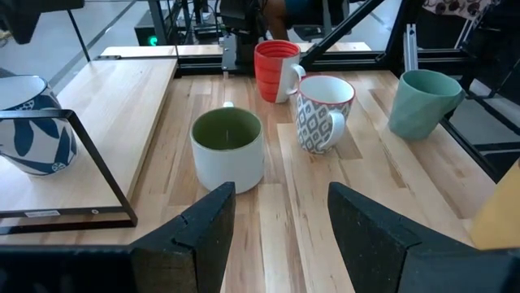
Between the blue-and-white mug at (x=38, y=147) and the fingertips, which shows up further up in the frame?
In the frame, the blue-and-white mug at (x=38, y=147) appears further up.
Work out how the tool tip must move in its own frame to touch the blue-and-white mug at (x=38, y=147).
The hand-frame displacement from the fingertips to the blue-and-white mug at (x=38, y=147) is 26.6 cm to the left, 4.5 cm down and 18.2 cm forward.
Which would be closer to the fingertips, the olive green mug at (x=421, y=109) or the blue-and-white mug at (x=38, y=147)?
Of the olive green mug at (x=421, y=109) and the blue-and-white mug at (x=38, y=147), the one closer to the gripper's fingertips is the blue-and-white mug.
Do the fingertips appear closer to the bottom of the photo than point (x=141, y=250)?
No.
